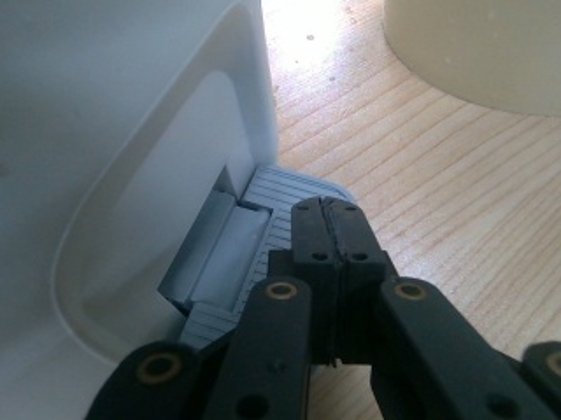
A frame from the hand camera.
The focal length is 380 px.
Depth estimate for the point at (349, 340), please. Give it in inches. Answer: 3.1 in
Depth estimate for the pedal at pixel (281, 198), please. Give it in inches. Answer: 4.4 in
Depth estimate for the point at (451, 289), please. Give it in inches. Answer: 4.5 in
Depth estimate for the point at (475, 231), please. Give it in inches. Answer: 4.8 in
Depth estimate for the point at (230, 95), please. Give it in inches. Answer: 3.9 in
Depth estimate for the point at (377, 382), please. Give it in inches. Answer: 2.9 in
